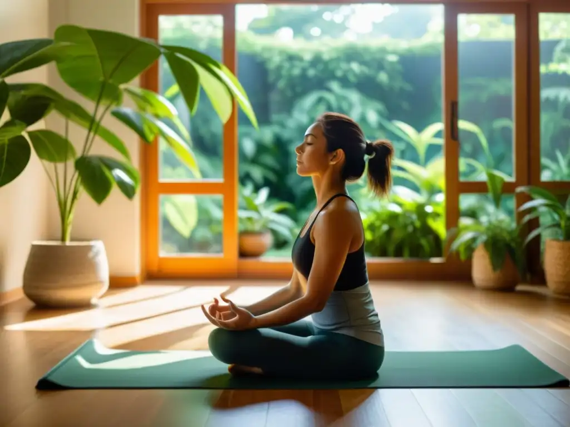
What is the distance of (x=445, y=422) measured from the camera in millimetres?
1704

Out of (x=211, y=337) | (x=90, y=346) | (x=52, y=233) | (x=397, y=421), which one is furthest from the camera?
(x=52, y=233)

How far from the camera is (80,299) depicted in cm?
349

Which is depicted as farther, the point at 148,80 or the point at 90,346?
the point at 148,80

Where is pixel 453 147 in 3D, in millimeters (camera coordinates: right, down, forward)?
(1182, -462, 4680)

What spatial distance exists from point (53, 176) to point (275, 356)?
2760mm

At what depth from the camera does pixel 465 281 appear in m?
4.62

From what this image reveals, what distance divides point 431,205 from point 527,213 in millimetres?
753

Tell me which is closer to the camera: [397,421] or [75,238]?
[397,421]

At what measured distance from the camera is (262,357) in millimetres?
2014

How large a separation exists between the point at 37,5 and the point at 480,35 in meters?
2.95

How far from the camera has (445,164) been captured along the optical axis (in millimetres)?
4688

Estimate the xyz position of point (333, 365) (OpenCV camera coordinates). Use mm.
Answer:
(147, 464, 2039)

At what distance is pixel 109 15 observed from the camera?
4402 millimetres

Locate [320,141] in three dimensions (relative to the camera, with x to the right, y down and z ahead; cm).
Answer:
(11, -23, 209)

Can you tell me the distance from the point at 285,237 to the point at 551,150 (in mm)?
2354

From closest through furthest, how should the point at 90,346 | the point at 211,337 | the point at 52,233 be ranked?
1. the point at 211,337
2. the point at 90,346
3. the point at 52,233

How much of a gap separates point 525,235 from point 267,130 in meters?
3.12

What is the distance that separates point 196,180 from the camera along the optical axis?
4.71m

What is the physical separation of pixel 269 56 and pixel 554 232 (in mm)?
3665

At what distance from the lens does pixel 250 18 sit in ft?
22.1

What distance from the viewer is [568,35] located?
4613 millimetres

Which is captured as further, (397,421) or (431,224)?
(431,224)
